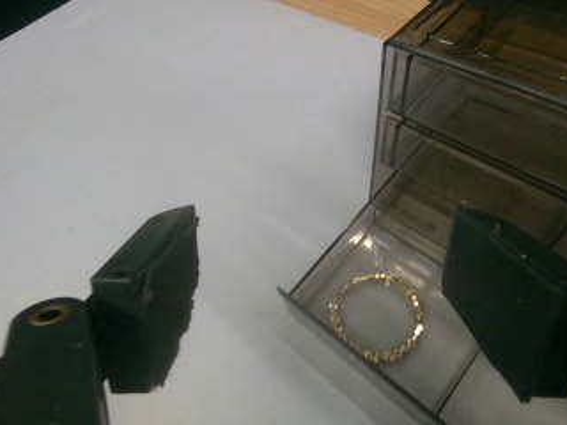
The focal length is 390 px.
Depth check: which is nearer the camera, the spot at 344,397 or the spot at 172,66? the spot at 344,397
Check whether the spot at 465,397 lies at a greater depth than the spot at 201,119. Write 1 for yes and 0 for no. 0
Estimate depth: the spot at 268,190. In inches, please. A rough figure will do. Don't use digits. nine inches
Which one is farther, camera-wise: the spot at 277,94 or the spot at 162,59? the spot at 162,59
